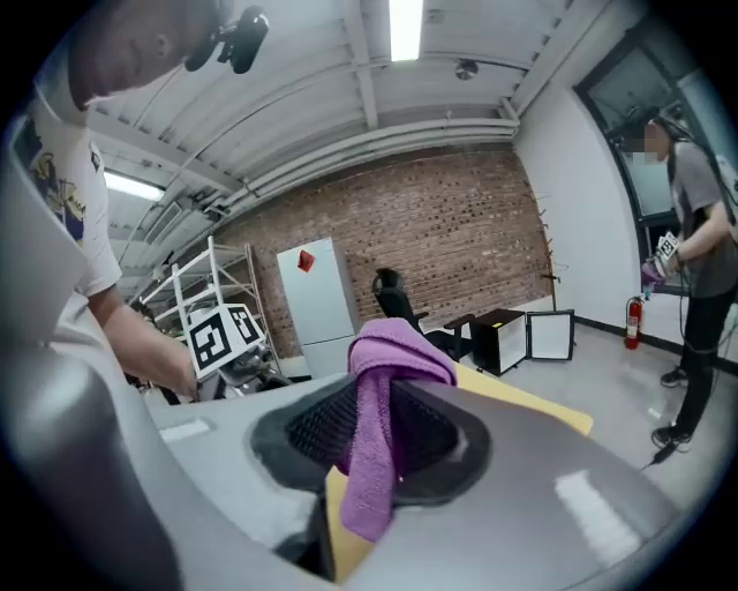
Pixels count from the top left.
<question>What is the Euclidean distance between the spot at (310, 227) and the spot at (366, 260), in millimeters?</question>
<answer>About 768 mm</answer>
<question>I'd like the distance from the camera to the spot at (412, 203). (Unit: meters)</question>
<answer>About 1.776 m</answer>
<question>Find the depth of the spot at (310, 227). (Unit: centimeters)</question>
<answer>About 191.0 cm</answer>
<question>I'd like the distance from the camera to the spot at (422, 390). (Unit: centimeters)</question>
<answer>About 7.8 cm</answer>
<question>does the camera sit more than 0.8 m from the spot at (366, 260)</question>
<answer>Yes</answer>
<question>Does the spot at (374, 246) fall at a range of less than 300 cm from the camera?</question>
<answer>Yes</answer>
